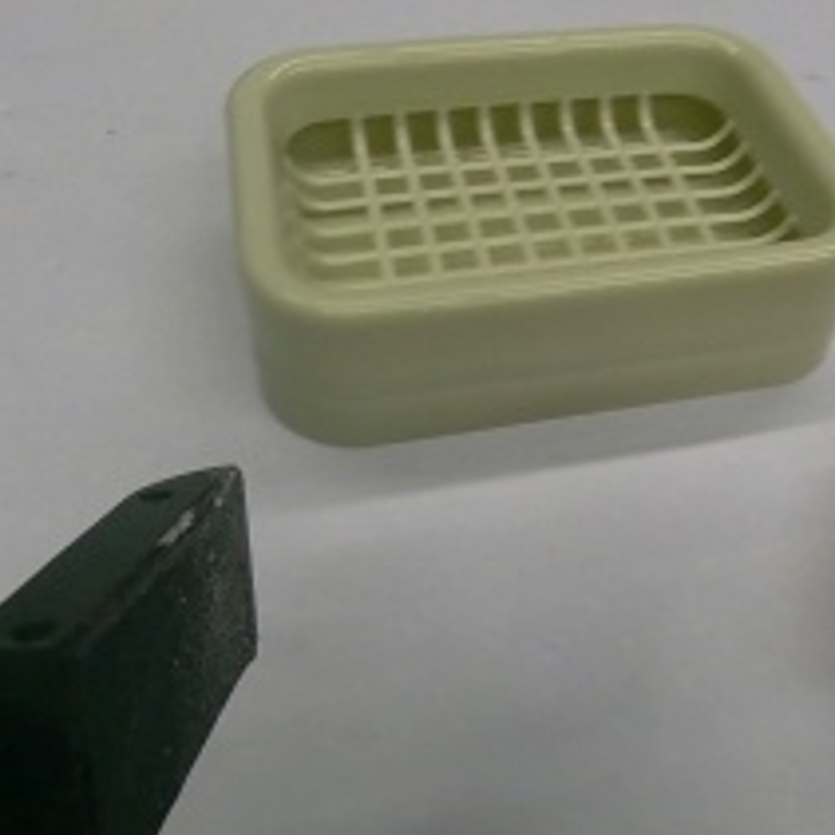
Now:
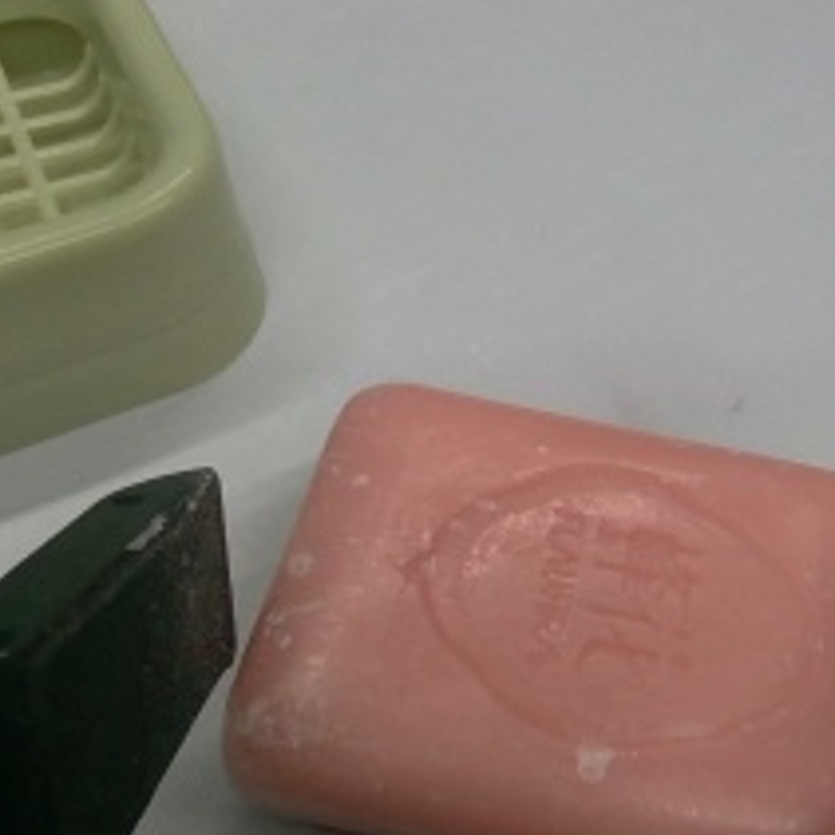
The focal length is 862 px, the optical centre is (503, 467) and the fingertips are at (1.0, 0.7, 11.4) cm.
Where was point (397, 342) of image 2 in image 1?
out of view
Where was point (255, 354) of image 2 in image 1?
[826, 370]
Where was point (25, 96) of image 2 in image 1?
[675, 150]
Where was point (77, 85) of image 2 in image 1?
[714, 147]
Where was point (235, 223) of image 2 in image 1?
out of view
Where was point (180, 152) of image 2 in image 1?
out of view
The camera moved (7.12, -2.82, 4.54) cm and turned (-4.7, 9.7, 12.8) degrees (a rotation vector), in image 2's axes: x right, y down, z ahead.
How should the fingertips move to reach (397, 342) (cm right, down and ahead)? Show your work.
Same point in image 1: out of view, so can't triangulate
Depth by eye ≈ 14.8 cm
Right of the camera = (x - centre x) · depth / focal length = (397 - 503) · 14.8 / 862 = -1.8 cm
Down from the camera = (y - centre y) · depth / focal length = (342 - 467) · 14.8 / 862 = -2.1 cm
From the fingertips = (right, down, depth) - fingertips = (-1.8, -2.1, 14.8) - (1.0, 0.7, 11.4) = (-2.8, -2.8, 3.4) cm
Between the fingers? no
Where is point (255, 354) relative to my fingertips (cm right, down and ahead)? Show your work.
Same point in image 1: (826, 370)
Lens distortion: small
With the camera's turn undone = (826, 370) rotated by (4.7, -9.7, -12.8) degrees = (637, 252)
Disparity in x = 637 - 255 = 382 px
Pixels from centre = 637 - 503 = 134 px
Depth = (focal length · move right - pixels from centre · move ahead) / disparity = (862 · 7.12 - 134 · 4.54) / 382 = (6137.44 - 608.36) / 382 = 5529.08 / 382 = 14.5 cm
Right of the camera = (x - centre x) · depth / focal length = (255 - 503) · 14.5 / 862 = -4.2 cm
Down from the camera = (y - centre y) · depth / focal length = (354 - 467) · 14.5 / 862 = -1.9 cm
From the fingertips = (right, down, depth) - fingertips = (-4.2, -1.9, 14.5) - (1.0, 0.7, 11.4) = (-5.2, -2.6, 3.1) cm
Between the fingers? no
